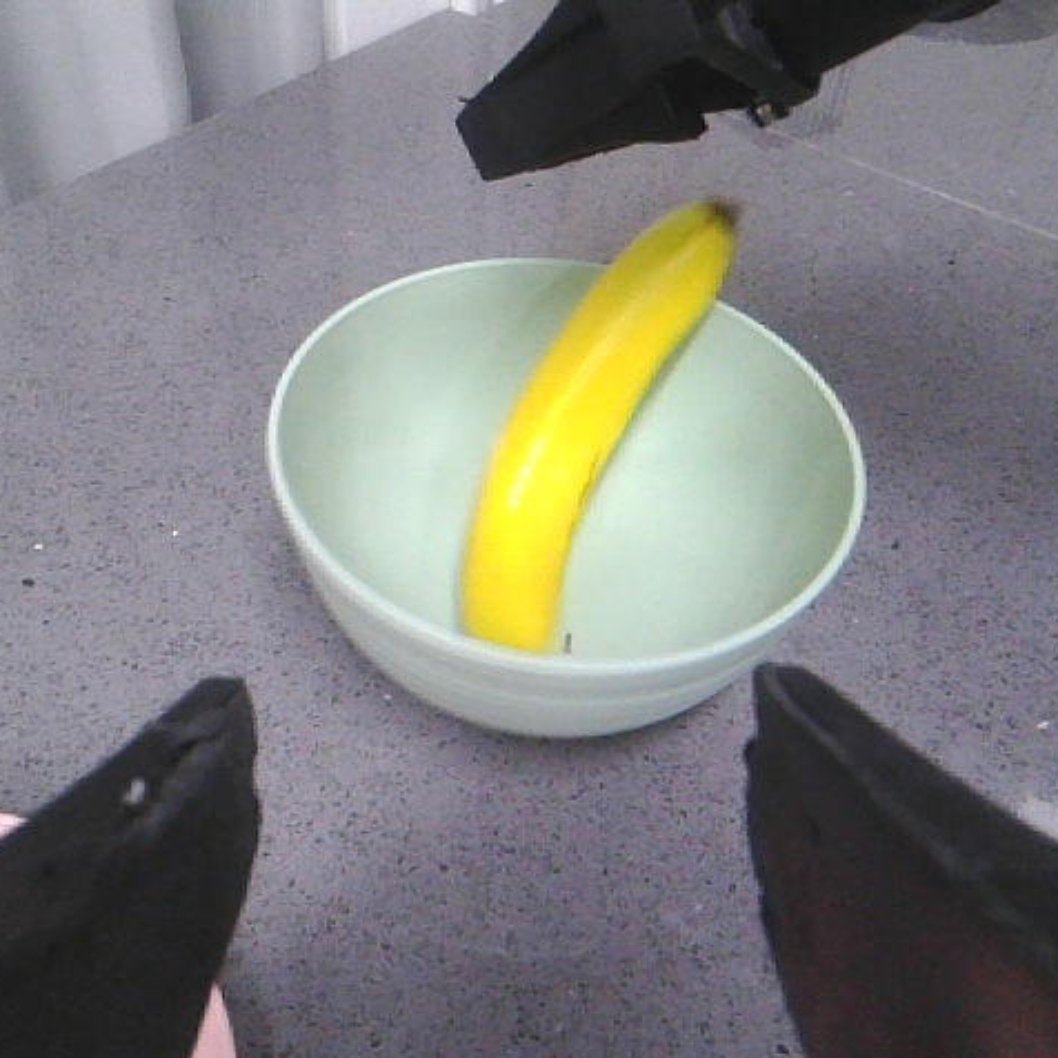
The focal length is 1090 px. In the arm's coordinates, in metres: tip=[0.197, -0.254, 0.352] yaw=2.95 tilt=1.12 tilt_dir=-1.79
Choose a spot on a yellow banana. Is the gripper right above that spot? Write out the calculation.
Yellow banana: pixel (579, 416)
Going straight down, the gripper lands: below the picture
Gap right in the picture ≈ 0.041 m
Gap up in the picture ≈ 0.222 m
Picture right, in the arm's axes = (cos(yaw), sin(yaw)) = (cos(2.95), sin(2.95)) = (-0.982, 0.190)
Picture up, in the arm's axes = (-sin(yaw), cos(yaw)) = (-0.190, -0.982)
Move = gap right × picture right + gap up × picture up = 0.041 × (-0.982, 0.190) + 0.222 × (-0.190, -0.982) = (-0.082, -0.210) m
Goal = tip + move = (0.197, -0.254) + (-0.082, -0.210) = (0.115, -0.464) m
Distance to move = √((-0.082)² + (-0.210)²) = 0.225 m
Lined up (within 0.02 m)? 0.225 ≥ 0.02, so no
